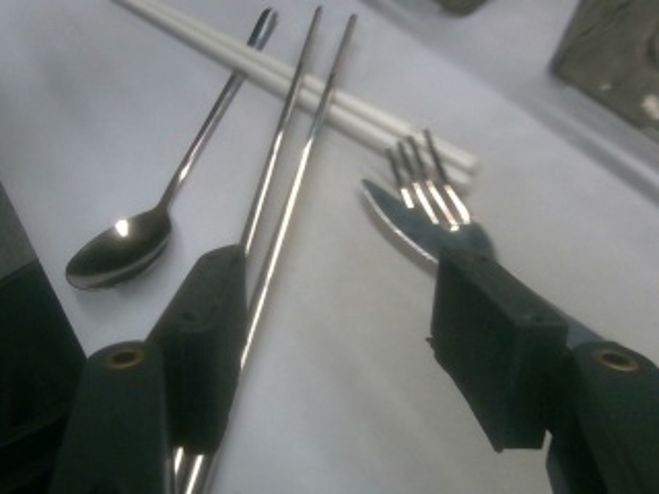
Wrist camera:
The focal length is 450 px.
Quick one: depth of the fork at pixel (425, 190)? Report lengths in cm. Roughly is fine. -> 20
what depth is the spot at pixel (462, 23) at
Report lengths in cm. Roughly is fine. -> 24
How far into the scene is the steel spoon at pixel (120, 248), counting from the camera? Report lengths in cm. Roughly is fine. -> 18
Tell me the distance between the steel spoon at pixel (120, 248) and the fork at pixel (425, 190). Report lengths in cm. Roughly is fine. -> 13
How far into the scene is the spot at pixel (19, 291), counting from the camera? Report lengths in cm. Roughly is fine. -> 32
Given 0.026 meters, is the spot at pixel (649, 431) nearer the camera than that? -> No.
